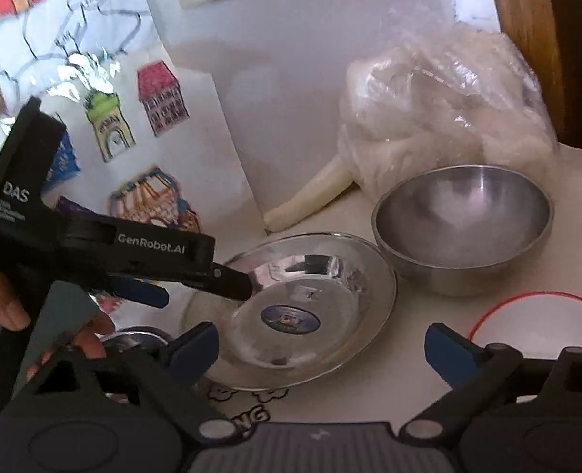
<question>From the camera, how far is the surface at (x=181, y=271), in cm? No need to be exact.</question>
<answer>17</answer>
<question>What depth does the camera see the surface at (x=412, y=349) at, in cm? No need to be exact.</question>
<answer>20</answer>
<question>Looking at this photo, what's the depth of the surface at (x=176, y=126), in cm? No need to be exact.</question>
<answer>29</answer>
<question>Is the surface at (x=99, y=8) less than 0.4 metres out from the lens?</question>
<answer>Yes</answer>
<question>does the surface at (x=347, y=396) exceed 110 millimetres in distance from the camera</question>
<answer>Yes</answer>
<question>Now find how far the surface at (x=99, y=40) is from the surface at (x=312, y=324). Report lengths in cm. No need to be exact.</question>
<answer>29</answer>
